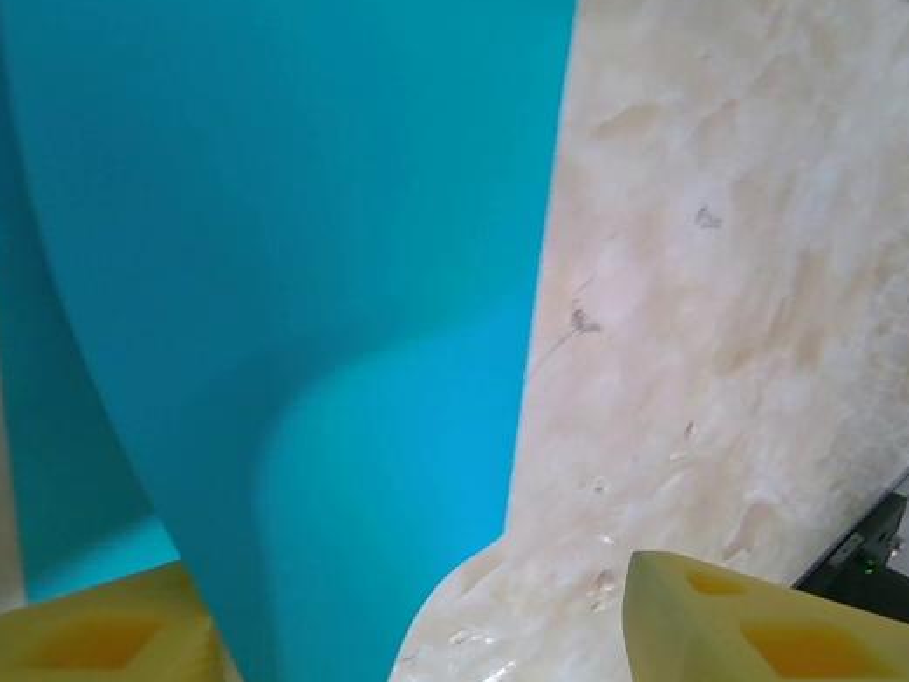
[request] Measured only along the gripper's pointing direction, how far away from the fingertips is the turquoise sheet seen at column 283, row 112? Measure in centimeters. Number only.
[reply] 2.7
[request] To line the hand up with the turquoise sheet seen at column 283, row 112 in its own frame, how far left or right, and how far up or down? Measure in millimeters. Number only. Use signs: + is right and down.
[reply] (-24, -57)
